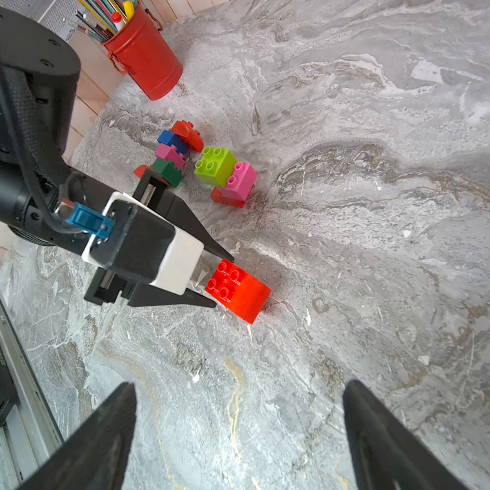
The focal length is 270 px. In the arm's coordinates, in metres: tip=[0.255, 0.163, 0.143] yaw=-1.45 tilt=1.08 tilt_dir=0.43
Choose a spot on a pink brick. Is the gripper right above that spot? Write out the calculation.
Pink brick: pixel (240, 180)
Going straight down, the gripper lands at: (335, 407)
Error right in the image ~ -0.056 m
Error up in the image ~ 0.188 m
Image right, in the arm's axes = (cos(yaw), sin(yaw)) = (cos(-1.45), sin(-1.45)) = (0.121, -0.993)
Image up, in the arm's axes = (-sin(yaw), cos(yaw)) = (0.993, 0.121)
Move = error right * image right + error up * image up = -0.056 * (0.121, -0.993) + 0.188 * (0.993, 0.121) = (0.180, 0.078) m
Goal = tip + move = (0.255, 0.163) + (0.180, 0.078) = (0.435, 0.241) m
Distance to move = sqrt(0.180**2 + 0.078**2) = 0.196 m
Lined up (within 0.02 m)? 0.196 >= 0.02, so no
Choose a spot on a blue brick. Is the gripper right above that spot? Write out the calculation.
Blue brick: pixel (171, 140)
Going straight down, the gripper lands at: (335, 407)
Error right in the image ~ -0.174 m
Error up in the image ~ 0.314 m
Image right, in the arm's axes = (cos(yaw), sin(yaw)) = (cos(-1.45), sin(-1.45)) = (0.121, -0.993)
Image up, in the arm's axes = (-sin(yaw), cos(yaw)) = (0.993, 0.121)
Move = error right * image right + error up * image up = -0.174 * (0.121, -0.993) + 0.314 * (0.993, 0.121) = (0.291, 0.211) m
Goal = tip + move = (0.255, 0.163) + (0.291, 0.211) = (0.546, 0.374) m
Distance to move = sqrt(0.291**2 + 0.211**2) = 0.359 m
Lined up (within 0.02 m)? 0.359 >= 0.02, so no
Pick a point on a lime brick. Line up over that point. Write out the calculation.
Lime brick: pixel (215, 165)
Going straight down, the gripper lands at: (335, 407)
Error right in the image ~ -0.071 m
Error up in the image ~ 0.195 m
Image right, in the arm's axes = (cos(yaw), sin(yaw)) = (cos(-1.45), sin(-1.45)) = (0.121, -0.993)
Image up, in the arm's axes = (-sin(yaw), cos(yaw)) = (0.993, 0.121)
Move = error right * image right + error up * image up = -0.071 * (0.121, -0.993) + 0.195 * (0.993, 0.121) = (0.185, 0.094) m
Goal = tip + move = (0.255, 0.163) + (0.185, 0.094) = (0.440, 0.257) m
Distance to move = sqrt(0.185**2 + 0.094**2) = 0.208 m
Lined up before moving (within 0.02 m)? 0.208 >= 0.02, so no
